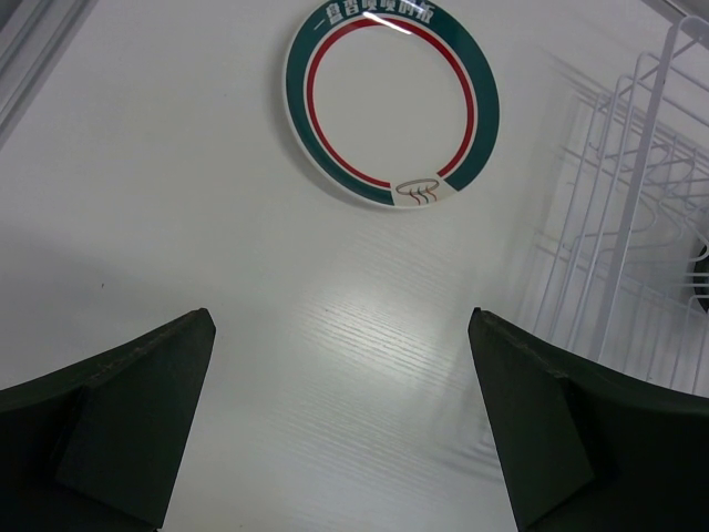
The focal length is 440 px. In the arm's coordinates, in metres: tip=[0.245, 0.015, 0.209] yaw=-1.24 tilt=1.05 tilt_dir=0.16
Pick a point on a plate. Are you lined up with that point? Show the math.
Plate: at (390, 89)
Going straight down, the gripper lands at: (275, 329)
Gap right in the image: about 0.098 m
Gap up in the image: about 0.214 m
Image right, in the arm's axes = (cos(yaw), sin(yaw)) = (cos(-1.24), sin(-1.24)) = (0.325, -0.946)
Image up, in the arm's axes = (-sin(yaw), cos(yaw)) = (0.946, 0.325)
Move = gap right * image right + gap up * image up = 0.098 * (0.325, -0.946) + 0.214 * (0.946, 0.325) = (0.234, -0.023) m
Goal = tip + move = (0.245, 0.015) + (0.234, -0.023) = (0.479, -0.008) m
Distance to move = sqrt(0.234^2 + (-0.023)^2) = 0.235 m
Lined up (within 0.02 m)? 0.235 >= 0.02, so no
